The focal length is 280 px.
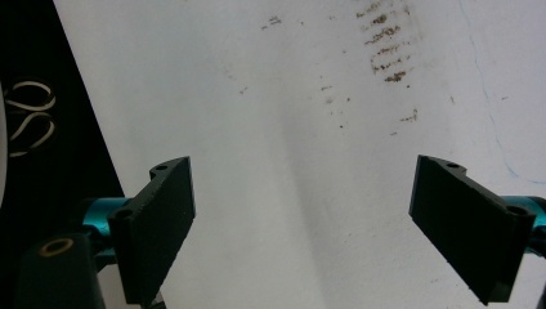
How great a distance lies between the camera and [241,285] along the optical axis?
0.24 metres

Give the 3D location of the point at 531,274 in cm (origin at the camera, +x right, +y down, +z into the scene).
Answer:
(20.9, 9.8, 22.6)

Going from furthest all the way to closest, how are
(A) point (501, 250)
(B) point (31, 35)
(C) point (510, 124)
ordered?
1. (B) point (31, 35)
2. (C) point (510, 124)
3. (A) point (501, 250)

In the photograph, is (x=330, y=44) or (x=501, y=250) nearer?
(x=501, y=250)

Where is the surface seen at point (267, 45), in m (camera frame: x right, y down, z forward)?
(-0.004, -0.085, 0.219)

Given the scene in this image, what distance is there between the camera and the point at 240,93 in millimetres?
223

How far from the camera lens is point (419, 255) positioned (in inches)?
8.98

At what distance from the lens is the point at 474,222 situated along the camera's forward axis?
0.07 m

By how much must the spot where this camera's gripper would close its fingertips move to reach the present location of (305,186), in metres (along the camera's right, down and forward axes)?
(0.018, 0.019, 0.115)

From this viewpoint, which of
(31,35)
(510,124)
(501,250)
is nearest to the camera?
(501,250)

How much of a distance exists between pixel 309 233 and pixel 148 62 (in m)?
0.19

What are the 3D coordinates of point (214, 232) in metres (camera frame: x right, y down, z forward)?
(-0.049, 0.065, 0.233)

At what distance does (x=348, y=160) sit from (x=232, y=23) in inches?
5.57

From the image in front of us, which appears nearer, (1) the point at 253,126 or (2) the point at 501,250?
(2) the point at 501,250

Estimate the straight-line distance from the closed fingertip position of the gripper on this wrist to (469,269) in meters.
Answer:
0.06

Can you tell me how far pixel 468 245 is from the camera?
0.254 feet

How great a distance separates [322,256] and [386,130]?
0.378ft

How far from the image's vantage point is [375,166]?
0.22 meters

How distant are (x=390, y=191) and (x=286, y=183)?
0.276ft

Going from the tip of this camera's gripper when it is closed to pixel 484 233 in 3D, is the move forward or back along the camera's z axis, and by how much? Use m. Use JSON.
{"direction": "back", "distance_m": 0.041}

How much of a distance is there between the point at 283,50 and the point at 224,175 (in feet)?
0.36

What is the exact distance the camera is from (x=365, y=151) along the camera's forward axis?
0.22 metres

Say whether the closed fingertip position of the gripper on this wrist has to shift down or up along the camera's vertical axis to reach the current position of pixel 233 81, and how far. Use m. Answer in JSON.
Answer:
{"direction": "up", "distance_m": 0.064}

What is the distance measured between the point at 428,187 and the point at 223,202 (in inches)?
6.60

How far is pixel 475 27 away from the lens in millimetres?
212

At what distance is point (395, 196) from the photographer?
0.23 metres

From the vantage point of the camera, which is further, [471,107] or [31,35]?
[31,35]
